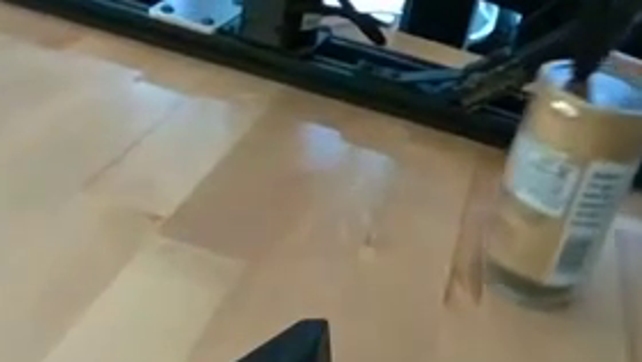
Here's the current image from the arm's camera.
Operator: From where this photo was taken, how far away is pixel (x=597, y=328)? A rough figure will do. Tell me briefly.
Robot: Approximately 14 inches.
Operator: From where this photo was taken, how far away is pixel (x=14, y=147)? A rough figure will do. Tell me briefly.
Robot: Approximately 16 inches.
Operator: From where this photo was taken, how far away is pixel (x=218, y=246)? A rough figure will do. Tell me briefly.
Robot: Approximately 14 inches.
Operator: From where this photo was taken, how far away is pixel (x=232, y=131)? A rough figure will do. Tell me briefly.
Robot: Approximately 18 inches.
Operator: From where this photo was taken, how far away is pixel (x=505, y=315)? A rough figure will do. Tell me briefly.
Robot: Approximately 14 inches.
Operator: From where this photo was taken, how far away is pixel (x=608, y=216)? A rough figure will do. Tell me briefly.
Robot: Approximately 14 inches.
Operator: does pixel (x=342, y=310) exceed 7 inches in distance from the camera
(Y/N)
Robot: Y
